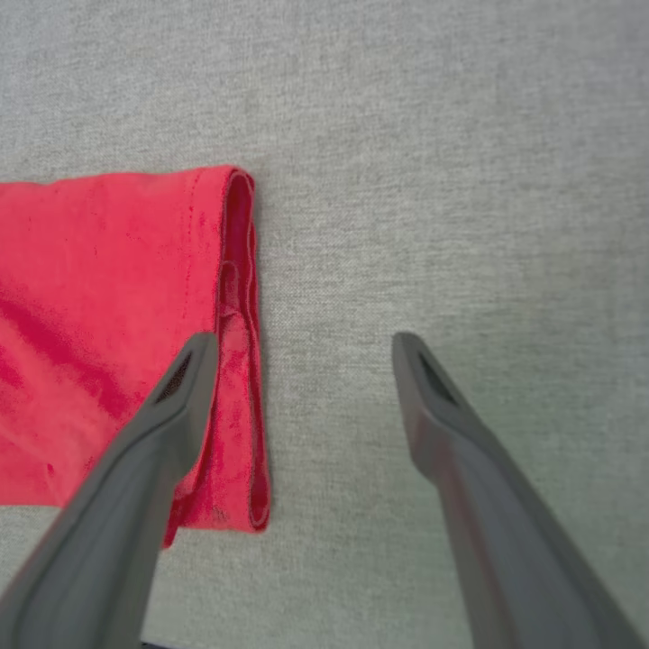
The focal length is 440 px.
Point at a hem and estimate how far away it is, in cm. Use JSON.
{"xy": [238, 270], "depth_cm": 14.7}
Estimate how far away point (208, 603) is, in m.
0.156
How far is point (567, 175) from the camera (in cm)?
12.8
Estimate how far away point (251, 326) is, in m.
0.147
